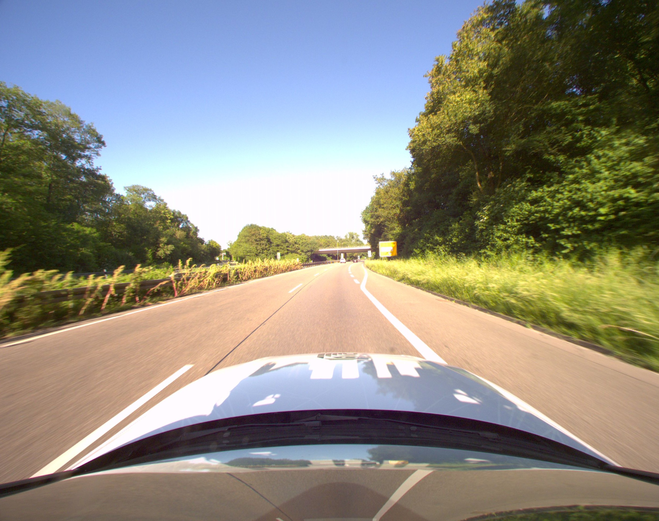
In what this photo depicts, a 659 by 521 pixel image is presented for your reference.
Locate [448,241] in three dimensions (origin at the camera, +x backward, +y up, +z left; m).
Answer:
(-19.25, 1.37, -8.90)

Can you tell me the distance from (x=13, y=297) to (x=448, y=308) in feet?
32.9

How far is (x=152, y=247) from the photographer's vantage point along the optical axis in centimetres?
5180

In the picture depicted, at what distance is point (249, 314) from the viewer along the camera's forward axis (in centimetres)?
656

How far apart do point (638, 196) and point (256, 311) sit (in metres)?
11.0

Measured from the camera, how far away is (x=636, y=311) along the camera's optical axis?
395 cm

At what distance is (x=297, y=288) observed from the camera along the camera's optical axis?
39.9ft

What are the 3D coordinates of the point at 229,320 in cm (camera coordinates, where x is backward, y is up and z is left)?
(-580, -142, 246)

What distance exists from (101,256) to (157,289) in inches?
1453

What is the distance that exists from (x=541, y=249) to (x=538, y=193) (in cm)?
251

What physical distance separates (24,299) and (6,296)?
1.04ft

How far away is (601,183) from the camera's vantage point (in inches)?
314

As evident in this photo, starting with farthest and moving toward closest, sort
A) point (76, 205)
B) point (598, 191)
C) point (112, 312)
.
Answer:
point (76, 205) > point (598, 191) > point (112, 312)

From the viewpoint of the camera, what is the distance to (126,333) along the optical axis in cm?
472

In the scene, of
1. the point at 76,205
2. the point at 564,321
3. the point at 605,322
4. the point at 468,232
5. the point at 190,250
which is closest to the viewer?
the point at 605,322

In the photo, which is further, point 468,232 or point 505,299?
point 468,232

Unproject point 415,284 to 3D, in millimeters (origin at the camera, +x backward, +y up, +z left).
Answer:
(-13806, -1397, -4570)

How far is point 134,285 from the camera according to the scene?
8.03 m

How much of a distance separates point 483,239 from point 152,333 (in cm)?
1613

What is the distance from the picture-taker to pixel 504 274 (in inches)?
267

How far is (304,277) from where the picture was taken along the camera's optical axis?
60.1ft

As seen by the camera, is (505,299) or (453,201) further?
(453,201)

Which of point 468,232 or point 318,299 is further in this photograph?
point 468,232
